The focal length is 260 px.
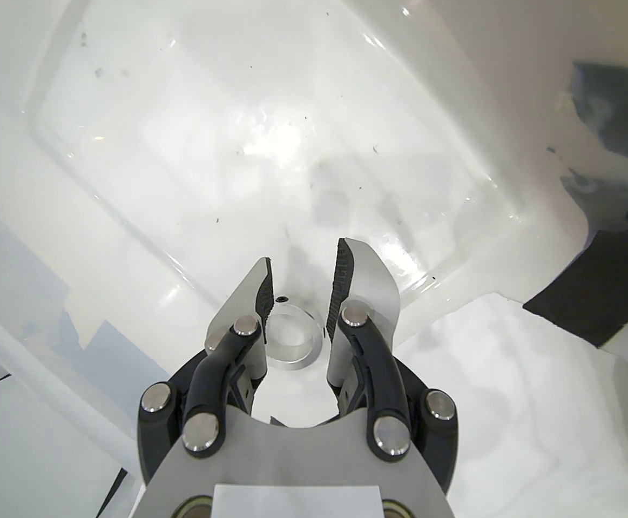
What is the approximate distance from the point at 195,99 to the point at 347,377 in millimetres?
158

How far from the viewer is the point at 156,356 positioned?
0.21 metres

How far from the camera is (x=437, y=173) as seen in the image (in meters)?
0.14

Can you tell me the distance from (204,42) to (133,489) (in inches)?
16.69

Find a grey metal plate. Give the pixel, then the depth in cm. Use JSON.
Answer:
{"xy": [301, 455], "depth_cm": 5.5}

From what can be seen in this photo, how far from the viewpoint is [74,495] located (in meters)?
0.20

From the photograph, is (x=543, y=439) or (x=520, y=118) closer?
(x=520, y=118)

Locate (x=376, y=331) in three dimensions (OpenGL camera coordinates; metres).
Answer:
(0.018, -0.024, -0.084)

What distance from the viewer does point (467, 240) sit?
0.15 metres

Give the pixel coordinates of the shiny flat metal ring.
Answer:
(291, 342)

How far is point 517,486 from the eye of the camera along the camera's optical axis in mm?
205

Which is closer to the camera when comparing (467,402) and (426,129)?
(426,129)

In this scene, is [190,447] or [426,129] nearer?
[190,447]

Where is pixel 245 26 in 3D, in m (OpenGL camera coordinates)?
(-0.035, 0.116, -0.125)

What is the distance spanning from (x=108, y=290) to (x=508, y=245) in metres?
0.27

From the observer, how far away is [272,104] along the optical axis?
0.14 m

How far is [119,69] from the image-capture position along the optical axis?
0.14 m

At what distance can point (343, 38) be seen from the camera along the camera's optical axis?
12.2 cm

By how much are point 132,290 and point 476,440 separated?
0.932 ft
